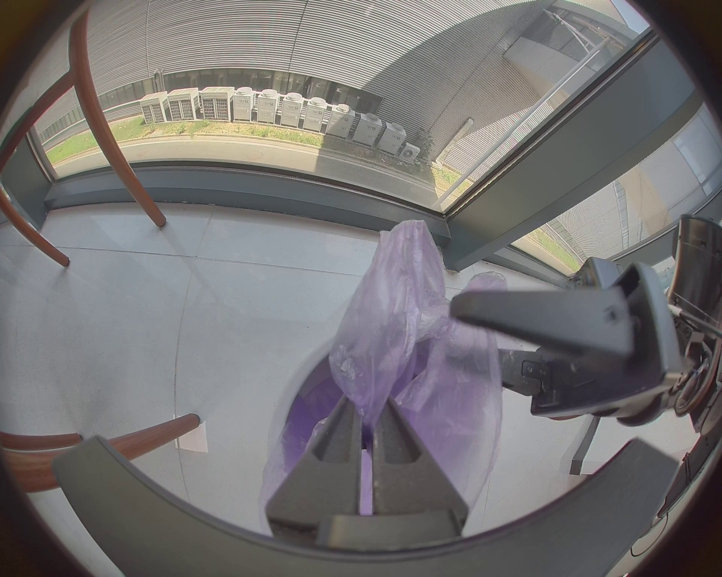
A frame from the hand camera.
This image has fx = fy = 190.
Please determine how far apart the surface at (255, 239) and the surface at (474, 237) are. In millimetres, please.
Looks like 531 millimetres.
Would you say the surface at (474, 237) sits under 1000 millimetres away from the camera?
Yes.
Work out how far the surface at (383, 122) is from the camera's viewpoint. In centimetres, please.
Approximately 33.6 centimetres.
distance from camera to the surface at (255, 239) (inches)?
I'd say 15.3 inches.
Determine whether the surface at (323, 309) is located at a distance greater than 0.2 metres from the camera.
Yes.
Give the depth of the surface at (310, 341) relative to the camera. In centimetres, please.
Estimated at 36.7 centimetres.
